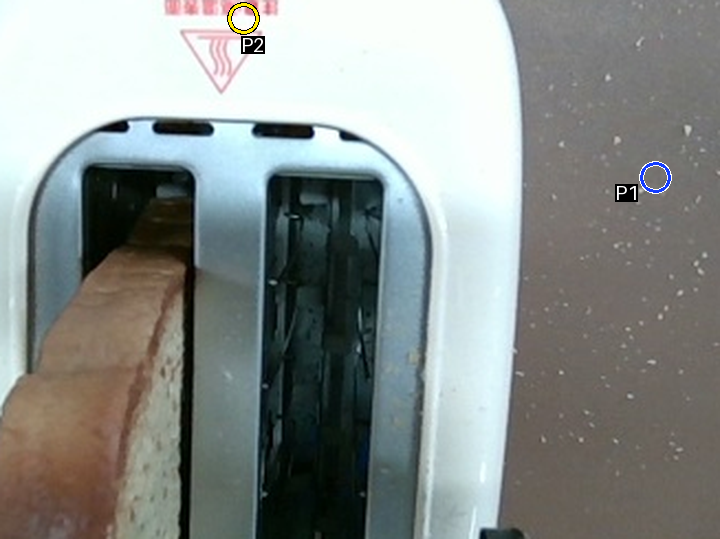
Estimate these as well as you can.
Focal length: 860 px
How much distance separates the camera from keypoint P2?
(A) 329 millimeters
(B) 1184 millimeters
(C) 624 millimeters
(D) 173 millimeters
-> (D) 173 millimeters
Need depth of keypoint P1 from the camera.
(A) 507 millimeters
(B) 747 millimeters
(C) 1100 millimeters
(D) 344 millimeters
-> (D) 344 millimeters
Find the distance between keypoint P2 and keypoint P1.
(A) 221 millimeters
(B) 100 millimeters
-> (A) 221 millimeters
